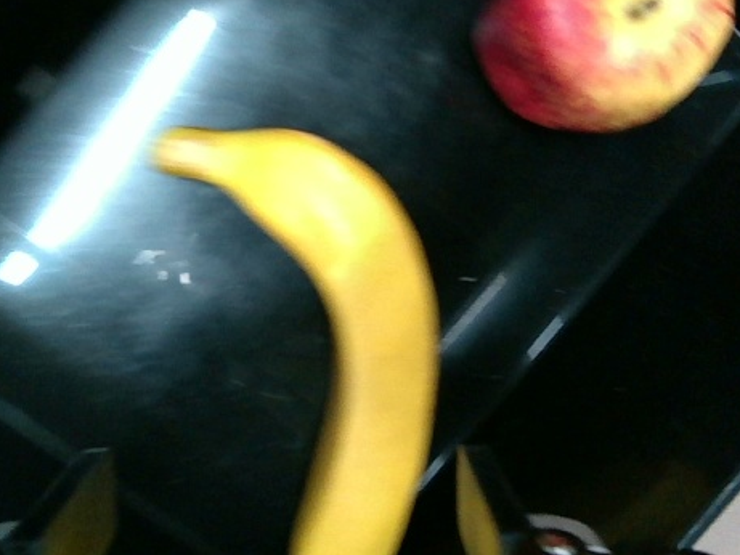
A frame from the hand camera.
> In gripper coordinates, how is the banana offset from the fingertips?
1.9 cm to the right, 2.9 cm up and 2.2 cm forward from the fingertips.
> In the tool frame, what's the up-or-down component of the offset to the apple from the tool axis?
Shift 12.2 cm up to line up.
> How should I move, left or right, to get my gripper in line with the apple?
Easy: right.
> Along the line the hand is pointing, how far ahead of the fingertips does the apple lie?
1.6 cm forward.
